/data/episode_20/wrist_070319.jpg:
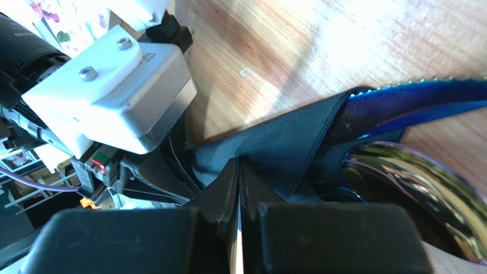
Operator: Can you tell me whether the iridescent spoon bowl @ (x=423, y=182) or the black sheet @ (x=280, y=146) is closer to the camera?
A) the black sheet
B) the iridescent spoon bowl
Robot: B) the iridescent spoon bowl
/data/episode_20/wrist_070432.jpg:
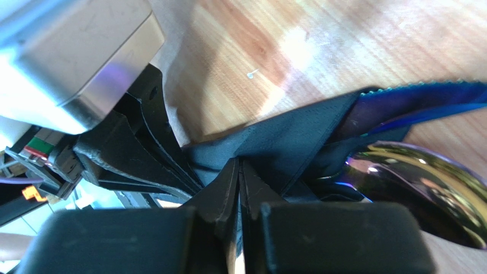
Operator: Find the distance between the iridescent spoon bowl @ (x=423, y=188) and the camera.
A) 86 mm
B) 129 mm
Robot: A) 86 mm
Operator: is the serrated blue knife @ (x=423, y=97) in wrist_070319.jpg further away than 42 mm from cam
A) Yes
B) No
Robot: A) Yes
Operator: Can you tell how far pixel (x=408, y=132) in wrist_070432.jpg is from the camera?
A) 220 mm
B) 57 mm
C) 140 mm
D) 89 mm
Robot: D) 89 mm
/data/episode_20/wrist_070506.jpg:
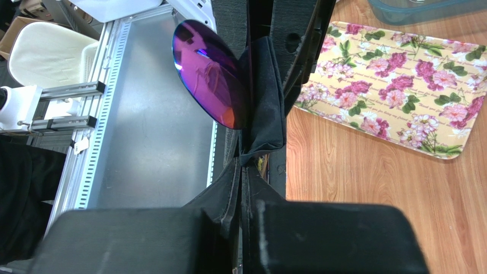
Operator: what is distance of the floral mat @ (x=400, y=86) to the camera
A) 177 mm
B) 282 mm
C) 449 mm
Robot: C) 449 mm
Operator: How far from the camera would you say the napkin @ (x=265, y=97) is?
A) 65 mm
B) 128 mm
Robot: B) 128 mm
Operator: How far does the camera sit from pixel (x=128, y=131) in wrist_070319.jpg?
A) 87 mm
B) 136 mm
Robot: A) 87 mm
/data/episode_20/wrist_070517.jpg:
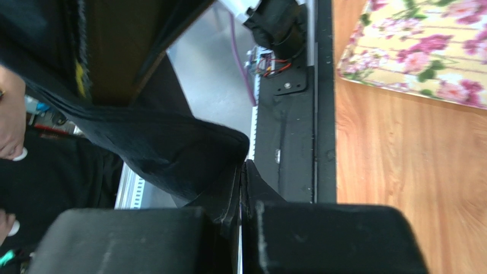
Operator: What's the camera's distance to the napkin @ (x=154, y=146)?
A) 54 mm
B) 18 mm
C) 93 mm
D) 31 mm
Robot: C) 93 mm
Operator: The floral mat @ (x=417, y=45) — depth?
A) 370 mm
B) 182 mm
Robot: A) 370 mm
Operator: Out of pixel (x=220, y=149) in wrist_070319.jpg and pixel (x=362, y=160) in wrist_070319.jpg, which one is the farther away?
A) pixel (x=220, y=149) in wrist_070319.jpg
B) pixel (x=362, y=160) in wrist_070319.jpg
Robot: A) pixel (x=220, y=149) in wrist_070319.jpg
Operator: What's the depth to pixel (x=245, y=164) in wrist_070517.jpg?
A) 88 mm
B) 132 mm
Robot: B) 132 mm
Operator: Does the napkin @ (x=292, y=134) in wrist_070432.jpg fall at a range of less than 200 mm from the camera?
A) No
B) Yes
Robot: B) Yes
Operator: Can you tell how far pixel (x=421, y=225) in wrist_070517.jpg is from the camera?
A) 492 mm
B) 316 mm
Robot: B) 316 mm
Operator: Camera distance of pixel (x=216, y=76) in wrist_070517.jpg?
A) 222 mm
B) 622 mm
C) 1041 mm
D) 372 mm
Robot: B) 622 mm
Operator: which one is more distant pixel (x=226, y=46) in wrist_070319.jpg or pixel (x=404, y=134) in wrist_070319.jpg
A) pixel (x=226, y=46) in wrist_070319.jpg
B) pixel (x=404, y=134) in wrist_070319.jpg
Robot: A) pixel (x=226, y=46) in wrist_070319.jpg
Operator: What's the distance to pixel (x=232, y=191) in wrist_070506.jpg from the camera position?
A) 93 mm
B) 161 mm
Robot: A) 93 mm
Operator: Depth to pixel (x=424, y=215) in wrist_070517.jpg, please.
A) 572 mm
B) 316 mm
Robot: B) 316 mm
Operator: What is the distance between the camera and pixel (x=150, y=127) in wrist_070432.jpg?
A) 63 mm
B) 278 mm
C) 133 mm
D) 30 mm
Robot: C) 133 mm
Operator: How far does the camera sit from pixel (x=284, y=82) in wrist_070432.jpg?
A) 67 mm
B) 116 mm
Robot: B) 116 mm
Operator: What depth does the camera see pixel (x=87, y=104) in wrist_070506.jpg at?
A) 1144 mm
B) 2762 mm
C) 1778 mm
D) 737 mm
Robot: D) 737 mm
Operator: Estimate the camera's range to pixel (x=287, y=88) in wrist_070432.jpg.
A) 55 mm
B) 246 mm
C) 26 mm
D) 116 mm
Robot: D) 116 mm
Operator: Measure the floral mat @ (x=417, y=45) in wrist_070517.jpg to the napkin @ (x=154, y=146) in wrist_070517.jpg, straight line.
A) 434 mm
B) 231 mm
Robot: A) 434 mm
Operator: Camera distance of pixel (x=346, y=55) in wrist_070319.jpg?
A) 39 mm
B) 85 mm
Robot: B) 85 mm
